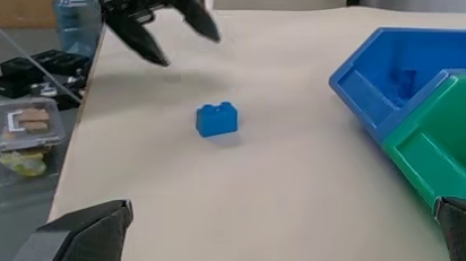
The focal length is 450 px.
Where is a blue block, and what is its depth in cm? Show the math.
Location: (215, 120)
Edges: (196, 122), (237, 116)
Size in pixels = sqrt((237 - 196)**2 + (122 - 116)**2) = 41 px
Physical size ~ 3.3 cm
Distance = focal length * physical size / size in pixels = 450 * 3.3 / 41 = 36.2 cm
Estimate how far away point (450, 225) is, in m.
0.10
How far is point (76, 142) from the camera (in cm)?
33.6
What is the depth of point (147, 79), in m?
0.45
